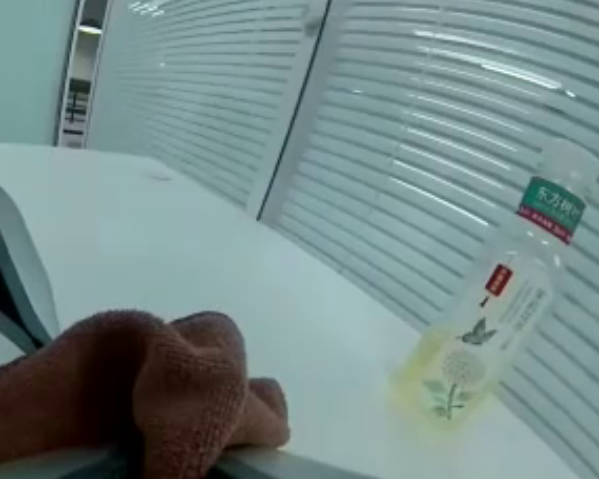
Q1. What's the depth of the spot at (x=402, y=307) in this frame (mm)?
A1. 409 mm, roughly.

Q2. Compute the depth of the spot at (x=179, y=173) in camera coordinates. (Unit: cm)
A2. About 67.8 cm.

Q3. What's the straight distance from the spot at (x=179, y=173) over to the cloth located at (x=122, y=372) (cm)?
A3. approx 66.5 cm

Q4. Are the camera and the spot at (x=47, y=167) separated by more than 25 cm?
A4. Yes.

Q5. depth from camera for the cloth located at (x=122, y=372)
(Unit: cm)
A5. 7.8 cm.

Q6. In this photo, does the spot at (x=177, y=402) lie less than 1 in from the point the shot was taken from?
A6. No.

